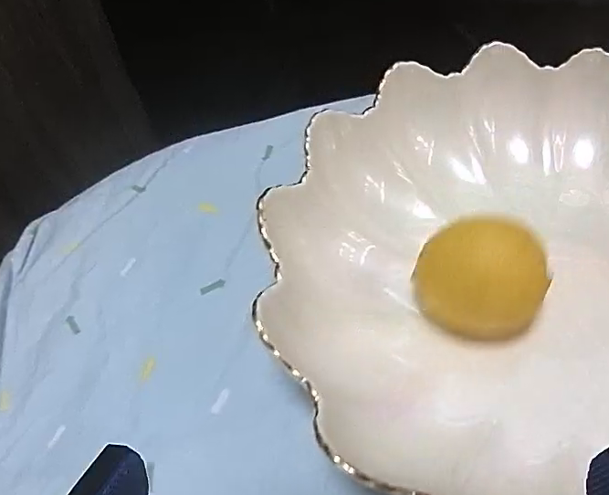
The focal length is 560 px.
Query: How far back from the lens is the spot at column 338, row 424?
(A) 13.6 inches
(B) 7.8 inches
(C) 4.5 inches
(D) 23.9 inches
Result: (B) 7.8 inches
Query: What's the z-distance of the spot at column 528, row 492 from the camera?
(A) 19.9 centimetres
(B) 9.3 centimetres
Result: (A) 19.9 centimetres
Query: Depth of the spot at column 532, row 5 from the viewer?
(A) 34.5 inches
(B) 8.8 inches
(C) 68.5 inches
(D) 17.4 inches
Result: (D) 17.4 inches
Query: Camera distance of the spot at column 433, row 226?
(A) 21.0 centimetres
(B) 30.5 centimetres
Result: (B) 30.5 centimetres
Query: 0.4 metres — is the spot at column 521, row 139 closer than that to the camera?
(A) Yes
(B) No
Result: (A) Yes
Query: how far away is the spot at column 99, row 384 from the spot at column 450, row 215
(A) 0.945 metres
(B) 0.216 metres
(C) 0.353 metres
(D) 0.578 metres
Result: (B) 0.216 metres
